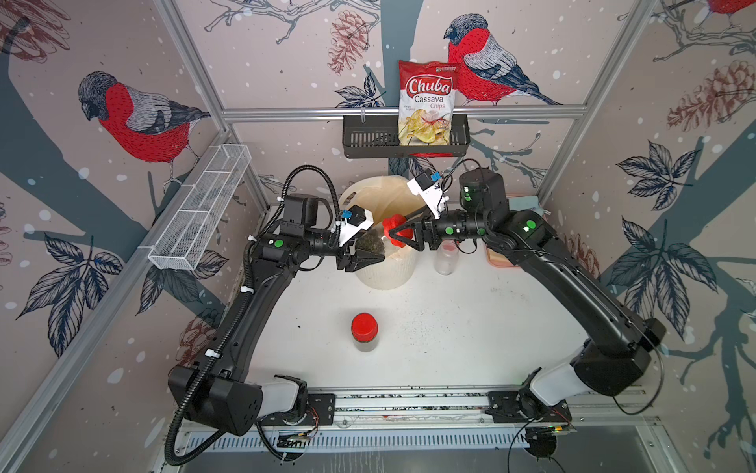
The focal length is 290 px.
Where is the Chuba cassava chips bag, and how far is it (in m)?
(426, 89), 0.858 m
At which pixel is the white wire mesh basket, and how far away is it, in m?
(200, 203), 0.811 m
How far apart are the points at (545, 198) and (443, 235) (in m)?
0.90
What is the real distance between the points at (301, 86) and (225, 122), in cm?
28.8
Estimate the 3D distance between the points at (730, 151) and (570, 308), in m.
0.51
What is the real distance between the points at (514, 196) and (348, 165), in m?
0.72
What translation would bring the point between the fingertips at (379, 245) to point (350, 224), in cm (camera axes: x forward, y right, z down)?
-10.2, -5.5, -4.8
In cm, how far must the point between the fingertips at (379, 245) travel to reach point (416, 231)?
14.9
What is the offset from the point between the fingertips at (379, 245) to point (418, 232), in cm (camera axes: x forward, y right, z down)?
-12.7, 7.7, -3.2
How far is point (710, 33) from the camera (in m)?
0.61
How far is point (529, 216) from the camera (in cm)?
47.7
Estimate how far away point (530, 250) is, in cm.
44.0
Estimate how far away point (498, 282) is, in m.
1.00
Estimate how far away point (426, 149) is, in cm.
93.6
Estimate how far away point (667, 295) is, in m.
0.71
